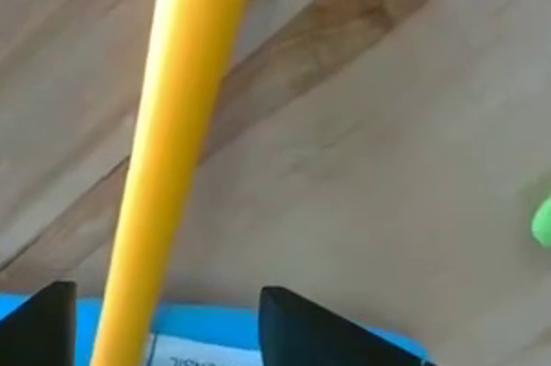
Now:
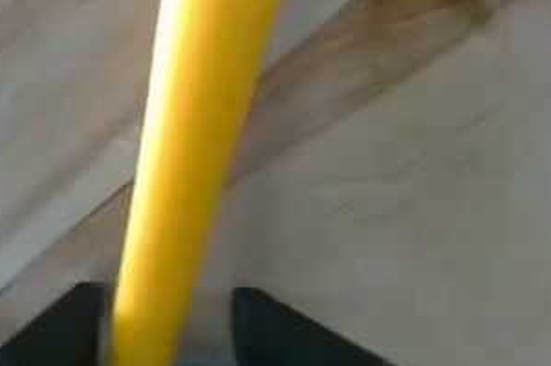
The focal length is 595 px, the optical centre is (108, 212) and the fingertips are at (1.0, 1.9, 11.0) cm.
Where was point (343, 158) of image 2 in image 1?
[293, 129]
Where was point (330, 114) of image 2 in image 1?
[284, 96]
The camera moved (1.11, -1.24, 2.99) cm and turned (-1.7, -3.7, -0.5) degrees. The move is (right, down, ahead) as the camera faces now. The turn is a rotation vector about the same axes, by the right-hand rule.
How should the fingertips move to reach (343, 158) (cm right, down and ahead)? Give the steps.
In image 1: (293, 129)
Lens distortion: small
Corrected for the turn = (293, 129) rotated by (1.7, 3.7, 0.5) degrees = (338, 111)
Shift in y = 111 - 158 = -47 px
Pixels from centre = 111 - 212 = -101 px
Depth = (focal length × move down - pixels from centre × move ahead) / shift = (595 × (-1.24) - (-101) × 2.99) / (-47) = (-737.8 - (-301.99)) / (-47) = -435.81 / (-47) = 9.3 cm
Right of the camera = (x - centre x) × depth / focal length = (343 - 108) × 9.3 / 595 = 3.7 cm
Down from the camera = (y - centre y) × depth / focal length = (158 - 212) × 9.3 / 595 = -0.8 cm
From the fingertips = (right, down, depth) - fingertips = (3.7, -0.8, 9.3) - (1.0, 1.9, 11.0) = (2.7, -2.7, -1.7) cm
Between the fingers? no
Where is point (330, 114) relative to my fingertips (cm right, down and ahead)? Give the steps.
In image 1: (284, 96)
Lens distortion: small
Corrected for the turn = (284, 96) rotated by (1.7, 3.7, 0.5) degrees = (329, 77)
Shift in y = 77 - 114 = -37 px
Pixels from centre = 77 - 212 = -135 px
Depth = (focal length × move down - pixels from centre × move ahead) / shift = (595 × (-1.24) - (-135) × 2.99) / (-37) = (-737.8 - (-403.65)) / (-37) = -334.15 / (-37) = 9.0 cm
Right of the camera = (x - centre x) × depth / focal length = (330 - 108) × 9.0 / 595 = 3.4 cm
Down from the camera = (y - centre y) × depth / focal length = (114 - 212) × 9.0 / 595 = -1.5 cm
From the fingertips = (right, down, depth) - fingertips = (3.4, -1.5, 9.0) - (1.0, 1.9, 11.0) = (2.4, -3.4, -2.0) cm
Between the fingers? no
